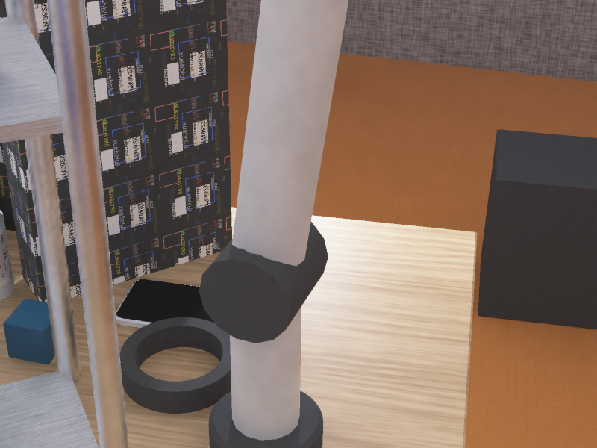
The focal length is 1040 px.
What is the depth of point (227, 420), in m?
0.807
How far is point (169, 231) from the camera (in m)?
1.027
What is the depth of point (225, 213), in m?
1.054
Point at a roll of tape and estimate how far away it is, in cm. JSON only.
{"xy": [181, 390], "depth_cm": 85.2}
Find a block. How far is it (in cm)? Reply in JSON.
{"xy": [30, 332], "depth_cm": 90.0}
